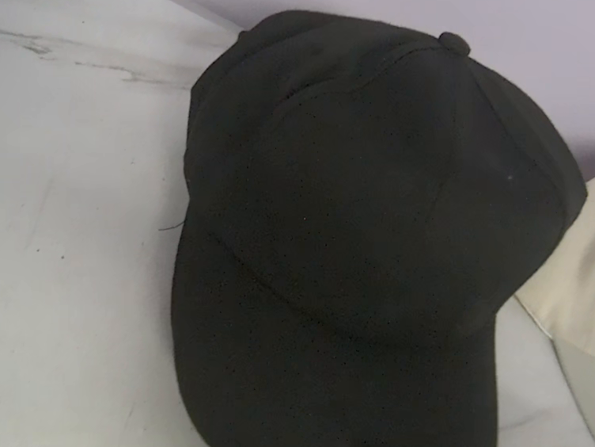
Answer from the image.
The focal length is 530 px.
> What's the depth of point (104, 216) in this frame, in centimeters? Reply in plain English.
From where the picture was taken, point (104, 216) is about 29.2 cm away.
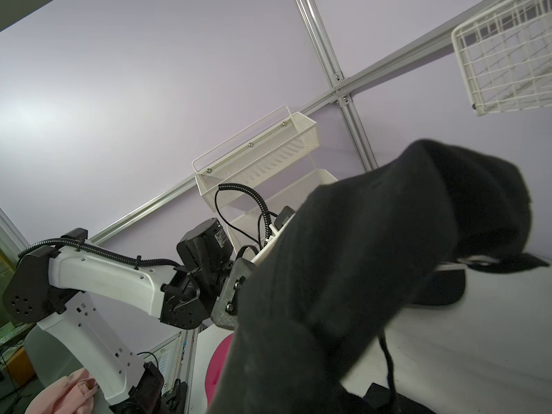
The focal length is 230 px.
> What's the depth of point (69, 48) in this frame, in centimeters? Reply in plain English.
From where the picture was taken, point (69, 48) is about 53.5 cm away.
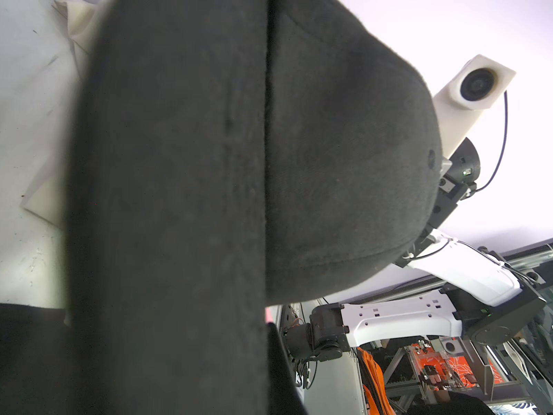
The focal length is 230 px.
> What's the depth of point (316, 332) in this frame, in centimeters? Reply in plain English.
From where the picture was taken, point (316, 332) is about 49.0 cm away.
